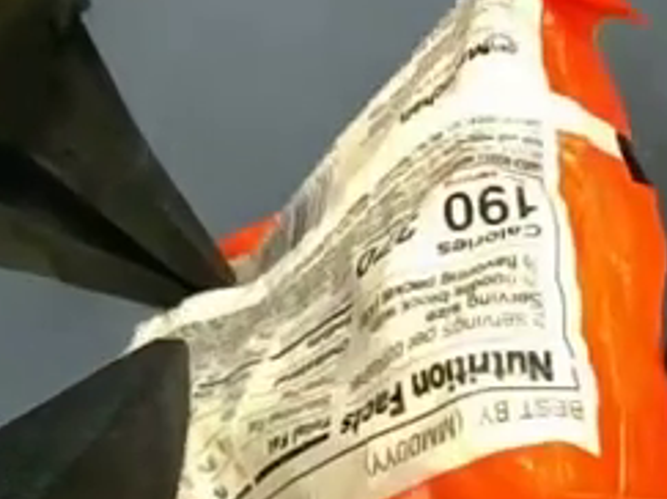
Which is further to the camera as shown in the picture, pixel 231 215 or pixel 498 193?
pixel 231 215

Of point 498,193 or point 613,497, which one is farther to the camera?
point 498,193

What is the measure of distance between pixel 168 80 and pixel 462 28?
0.153 meters

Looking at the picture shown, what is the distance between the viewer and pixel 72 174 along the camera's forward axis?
178mm

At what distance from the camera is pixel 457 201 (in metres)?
0.114

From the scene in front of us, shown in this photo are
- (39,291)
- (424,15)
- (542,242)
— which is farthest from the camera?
(39,291)

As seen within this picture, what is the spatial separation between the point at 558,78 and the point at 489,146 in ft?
0.055

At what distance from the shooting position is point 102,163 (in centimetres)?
17.9

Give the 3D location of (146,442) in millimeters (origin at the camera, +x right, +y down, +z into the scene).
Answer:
(-18, 19, 89)

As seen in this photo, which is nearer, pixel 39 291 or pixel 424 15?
pixel 424 15

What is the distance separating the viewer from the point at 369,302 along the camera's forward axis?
0.117 m

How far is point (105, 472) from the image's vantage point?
0.079 metres

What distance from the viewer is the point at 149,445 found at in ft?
0.296

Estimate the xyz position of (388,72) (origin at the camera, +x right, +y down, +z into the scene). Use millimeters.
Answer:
(14, -44, 222)

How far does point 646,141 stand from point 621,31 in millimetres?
28

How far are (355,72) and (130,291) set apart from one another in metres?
0.082

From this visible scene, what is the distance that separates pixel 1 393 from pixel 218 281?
10.8 centimetres

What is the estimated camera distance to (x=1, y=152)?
0.182 meters

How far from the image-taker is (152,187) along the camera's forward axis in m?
0.184

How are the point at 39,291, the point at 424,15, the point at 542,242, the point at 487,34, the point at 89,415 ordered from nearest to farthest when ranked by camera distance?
the point at 89,415 < the point at 542,242 < the point at 487,34 < the point at 424,15 < the point at 39,291

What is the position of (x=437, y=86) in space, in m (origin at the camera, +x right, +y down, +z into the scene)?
(0.016, -0.024, 0.132)

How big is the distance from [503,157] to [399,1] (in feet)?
0.414

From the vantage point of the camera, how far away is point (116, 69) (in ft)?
0.955
